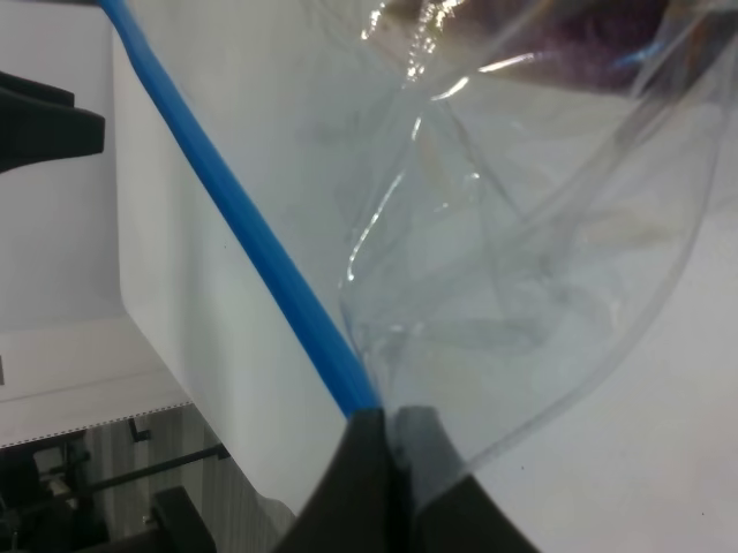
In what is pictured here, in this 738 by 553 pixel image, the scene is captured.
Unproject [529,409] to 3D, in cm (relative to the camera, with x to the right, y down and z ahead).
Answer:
(7.5, 5.9, 32.0)

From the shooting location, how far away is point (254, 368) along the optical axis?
1.751 feet

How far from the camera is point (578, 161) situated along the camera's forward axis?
0.291 metres

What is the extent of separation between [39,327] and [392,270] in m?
0.564

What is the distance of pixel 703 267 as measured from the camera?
249 mm

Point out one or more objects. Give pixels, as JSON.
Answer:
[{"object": "blue strip", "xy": [231, 213]}]

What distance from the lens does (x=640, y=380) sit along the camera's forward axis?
0.271 metres

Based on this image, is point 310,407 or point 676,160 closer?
point 676,160

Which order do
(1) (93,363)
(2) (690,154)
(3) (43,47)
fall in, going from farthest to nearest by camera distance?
(1) (93,363)
(3) (43,47)
(2) (690,154)

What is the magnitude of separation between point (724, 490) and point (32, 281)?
0.720 meters

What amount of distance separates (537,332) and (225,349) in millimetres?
324

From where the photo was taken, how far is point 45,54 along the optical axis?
0.675 meters

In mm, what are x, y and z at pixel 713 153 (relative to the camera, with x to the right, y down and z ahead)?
(122, -45, 247)

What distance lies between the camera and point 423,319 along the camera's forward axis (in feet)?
1.217

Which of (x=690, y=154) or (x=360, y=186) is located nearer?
(x=690, y=154)

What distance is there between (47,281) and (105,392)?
0.984m

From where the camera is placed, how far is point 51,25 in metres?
0.667

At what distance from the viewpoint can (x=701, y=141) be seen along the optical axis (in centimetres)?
25.1
